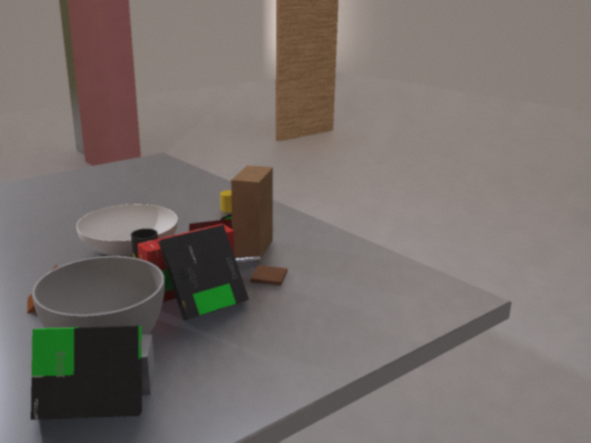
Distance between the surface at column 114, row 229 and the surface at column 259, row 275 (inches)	12.3
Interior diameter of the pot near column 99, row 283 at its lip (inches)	6.2
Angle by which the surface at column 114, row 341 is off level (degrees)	60
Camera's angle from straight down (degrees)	68
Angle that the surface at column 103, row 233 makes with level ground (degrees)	32
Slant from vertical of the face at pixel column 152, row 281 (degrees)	9
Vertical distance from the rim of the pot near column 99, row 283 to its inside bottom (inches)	2.8
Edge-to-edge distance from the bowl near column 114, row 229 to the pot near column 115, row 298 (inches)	4.4
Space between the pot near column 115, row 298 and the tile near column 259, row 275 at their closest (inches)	6.5
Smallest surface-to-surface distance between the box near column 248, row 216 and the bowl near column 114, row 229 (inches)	3.9
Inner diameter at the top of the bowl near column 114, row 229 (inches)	6.6
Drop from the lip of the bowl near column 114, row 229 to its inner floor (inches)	1.7
